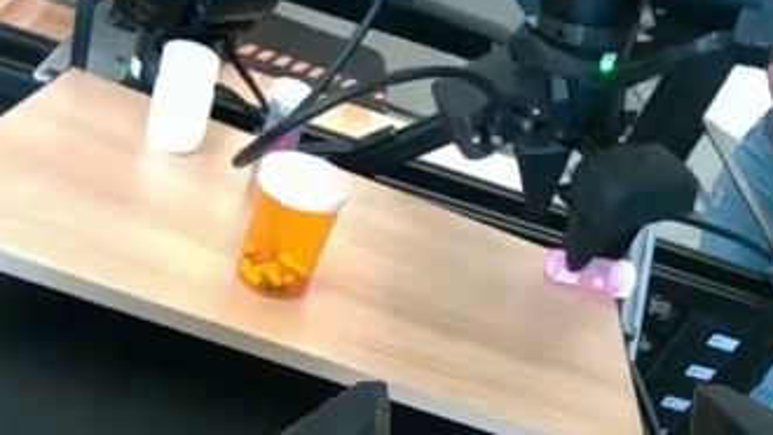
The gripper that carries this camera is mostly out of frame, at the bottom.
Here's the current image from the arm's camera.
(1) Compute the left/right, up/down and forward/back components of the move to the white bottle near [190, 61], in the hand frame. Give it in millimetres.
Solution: Left: 179 millimetres, up: 26 millimetres, forward: 366 millimetres.
